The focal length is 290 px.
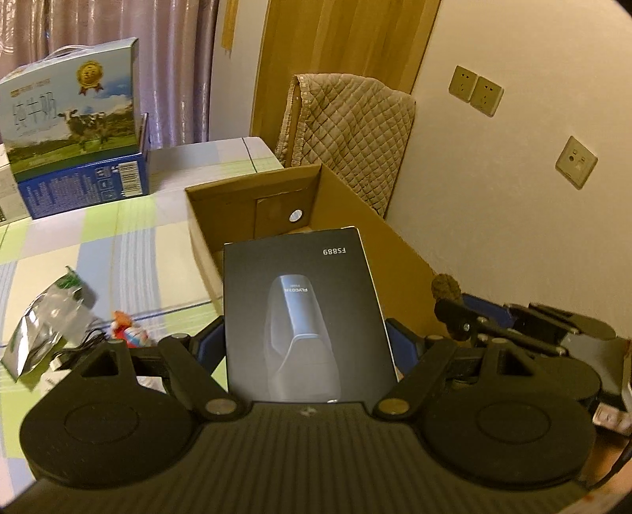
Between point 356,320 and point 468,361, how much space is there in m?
0.061

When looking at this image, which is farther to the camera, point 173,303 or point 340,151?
point 340,151

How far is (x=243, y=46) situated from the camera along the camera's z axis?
0.693 metres

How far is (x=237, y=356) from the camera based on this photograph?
0.125 metres

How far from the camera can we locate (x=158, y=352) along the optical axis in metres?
0.086

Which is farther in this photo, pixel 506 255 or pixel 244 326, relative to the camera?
pixel 506 255

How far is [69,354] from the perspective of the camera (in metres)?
0.263

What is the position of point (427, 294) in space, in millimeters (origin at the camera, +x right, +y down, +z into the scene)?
(143, 52, 330)

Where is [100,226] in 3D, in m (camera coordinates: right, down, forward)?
(-0.369, -0.043, 0.432)

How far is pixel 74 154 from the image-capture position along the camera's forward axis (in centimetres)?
37.6

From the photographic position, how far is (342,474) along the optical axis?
0.135ft

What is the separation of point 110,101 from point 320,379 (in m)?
0.497

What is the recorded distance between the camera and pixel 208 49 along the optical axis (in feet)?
3.601

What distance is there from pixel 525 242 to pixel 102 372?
805 millimetres

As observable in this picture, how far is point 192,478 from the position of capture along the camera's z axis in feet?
0.123

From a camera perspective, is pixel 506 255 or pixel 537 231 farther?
pixel 506 255

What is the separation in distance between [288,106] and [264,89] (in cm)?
7.6

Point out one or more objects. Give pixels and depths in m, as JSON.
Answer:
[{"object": "table", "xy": [130, 253], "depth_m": 0.411}]
